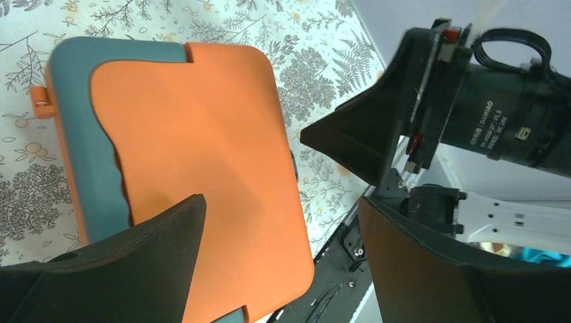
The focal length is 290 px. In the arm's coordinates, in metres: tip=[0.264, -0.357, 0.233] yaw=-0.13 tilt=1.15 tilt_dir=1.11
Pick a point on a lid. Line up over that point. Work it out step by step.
Lid: at (283, 225)
Where the gripper would land: (227, 204)
Offset right in the image ≈ 0.047 m
Offset up in the image ≈ -0.015 m
Image right, in the arm's axes = (cos(yaw), sin(yaw)) = (cos(-0.13), sin(-0.13)) = (0.992, -0.130)
Image up, in the arm's axes = (-sin(yaw), cos(yaw)) = (0.130, 0.992)
Move = offset right · image right + offset up · image up = 0.047 · (0.992, -0.130) + (-0.015) · (0.130, 0.992) = (0.045, -0.021) m
New position = tip + move = (0.264, -0.357) + (0.045, -0.021) = (0.309, -0.378) m
Distance to move = √(0.045² + (-0.021)²) = 0.050 m
Lined up before moving (within 0.02 m)? 0.050 ≥ 0.02, so no
